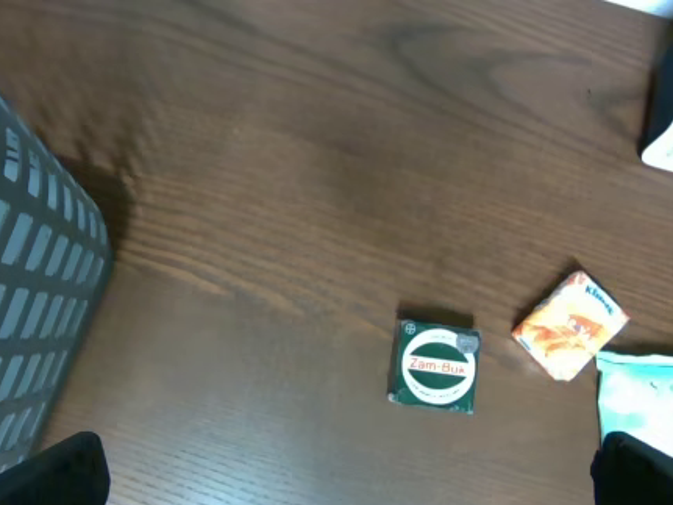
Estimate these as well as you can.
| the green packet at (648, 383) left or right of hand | right |
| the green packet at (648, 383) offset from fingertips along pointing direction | 9.7 in |
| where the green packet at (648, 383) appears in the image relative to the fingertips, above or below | above |
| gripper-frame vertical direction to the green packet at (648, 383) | down |
